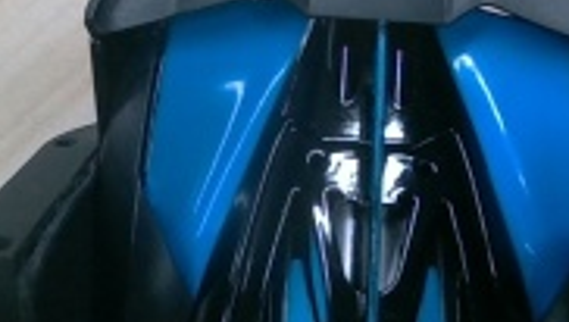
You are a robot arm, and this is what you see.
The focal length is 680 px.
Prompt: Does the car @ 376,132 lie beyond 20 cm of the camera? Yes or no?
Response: no

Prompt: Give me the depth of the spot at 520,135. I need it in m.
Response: I'd estimate 0.075 m.

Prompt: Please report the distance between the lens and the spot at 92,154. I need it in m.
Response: Approximately 0.084 m.

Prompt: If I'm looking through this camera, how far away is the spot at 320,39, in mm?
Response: Close to 76 mm.

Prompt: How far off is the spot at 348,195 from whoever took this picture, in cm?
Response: The camera is 7.7 cm from the spot at 348,195.

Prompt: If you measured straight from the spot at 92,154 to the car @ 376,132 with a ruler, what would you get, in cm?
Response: I get 3.5 cm.

